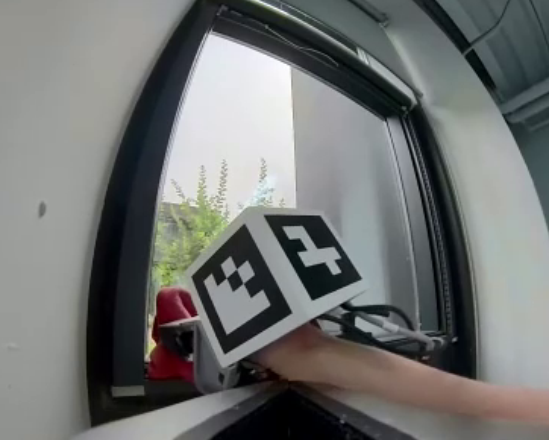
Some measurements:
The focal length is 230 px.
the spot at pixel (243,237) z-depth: 112 mm
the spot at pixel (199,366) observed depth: 119 mm
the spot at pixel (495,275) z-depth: 437 mm
